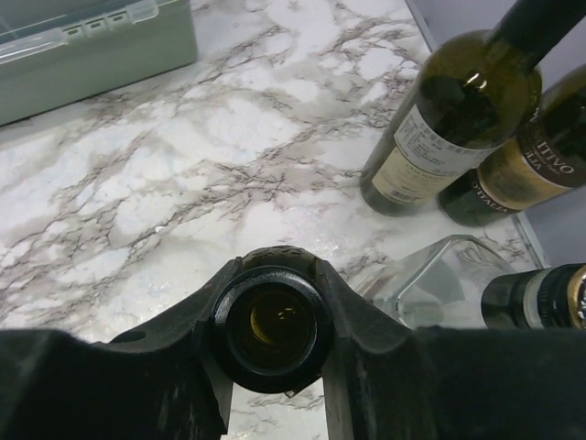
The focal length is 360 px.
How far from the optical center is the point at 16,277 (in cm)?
36.4

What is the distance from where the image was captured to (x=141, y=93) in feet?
1.37

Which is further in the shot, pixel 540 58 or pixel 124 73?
pixel 124 73

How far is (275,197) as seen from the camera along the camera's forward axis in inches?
15.54

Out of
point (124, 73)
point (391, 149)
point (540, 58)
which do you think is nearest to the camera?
point (540, 58)

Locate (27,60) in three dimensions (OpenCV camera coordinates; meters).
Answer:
(-0.239, -0.144, 0.316)

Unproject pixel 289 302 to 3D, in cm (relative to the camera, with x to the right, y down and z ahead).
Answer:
(-0.2, 2.4, 10.8)

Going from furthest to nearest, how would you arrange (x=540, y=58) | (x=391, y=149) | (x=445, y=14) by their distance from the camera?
1. (x=445, y=14)
2. (x=391, y=149)
3. (x=540, y=58)

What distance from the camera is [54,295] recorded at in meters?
0.36

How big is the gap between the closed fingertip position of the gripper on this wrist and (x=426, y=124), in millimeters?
143

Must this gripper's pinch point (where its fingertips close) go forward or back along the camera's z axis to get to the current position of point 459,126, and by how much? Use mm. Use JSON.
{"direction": "forward", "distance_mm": 64}

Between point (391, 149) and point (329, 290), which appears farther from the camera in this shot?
point (391, 149)

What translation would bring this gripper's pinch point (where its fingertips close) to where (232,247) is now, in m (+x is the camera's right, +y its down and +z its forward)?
(-0.062, 0.006, 0.231)

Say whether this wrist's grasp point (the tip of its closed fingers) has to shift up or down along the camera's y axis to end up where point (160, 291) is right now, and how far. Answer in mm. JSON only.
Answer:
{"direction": "down", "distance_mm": 51}

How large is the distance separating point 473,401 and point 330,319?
0.07 m

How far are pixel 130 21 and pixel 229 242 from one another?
22.4cm

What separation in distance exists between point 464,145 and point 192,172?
0.28 meters

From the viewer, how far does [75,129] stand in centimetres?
40.5

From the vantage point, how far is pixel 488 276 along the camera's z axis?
16.8 cm

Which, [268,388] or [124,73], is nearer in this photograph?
[268,388]

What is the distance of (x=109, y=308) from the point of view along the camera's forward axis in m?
0.36

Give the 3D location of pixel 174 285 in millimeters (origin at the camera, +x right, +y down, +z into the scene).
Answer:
(-125, 65, 369)

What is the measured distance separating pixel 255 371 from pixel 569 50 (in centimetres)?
40.6

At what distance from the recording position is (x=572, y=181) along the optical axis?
243 millimetres

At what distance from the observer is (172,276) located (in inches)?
14.59

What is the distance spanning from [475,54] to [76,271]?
395mm

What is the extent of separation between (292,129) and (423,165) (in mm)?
193
